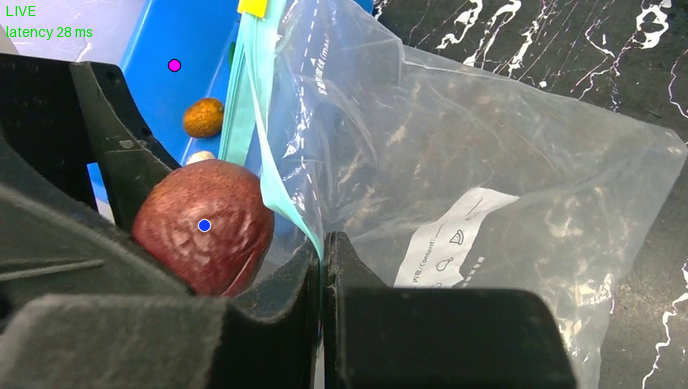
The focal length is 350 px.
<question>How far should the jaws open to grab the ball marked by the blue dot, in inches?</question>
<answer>about 2.1 inches</answer>
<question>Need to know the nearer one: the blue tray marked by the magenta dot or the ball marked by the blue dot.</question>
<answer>the ball</answer>
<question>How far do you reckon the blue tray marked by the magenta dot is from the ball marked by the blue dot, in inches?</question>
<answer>about 18.3 inches</answer>
